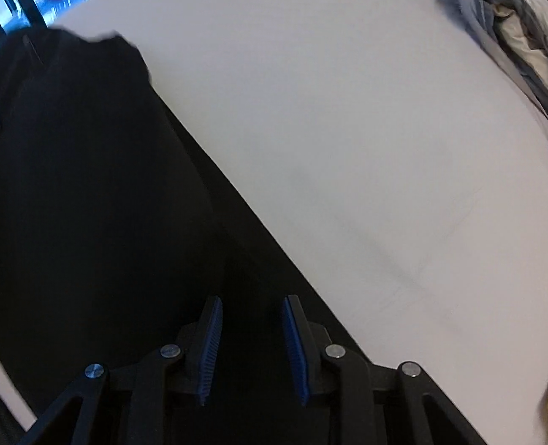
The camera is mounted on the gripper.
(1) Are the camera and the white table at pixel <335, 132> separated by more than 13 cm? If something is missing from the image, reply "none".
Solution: yes
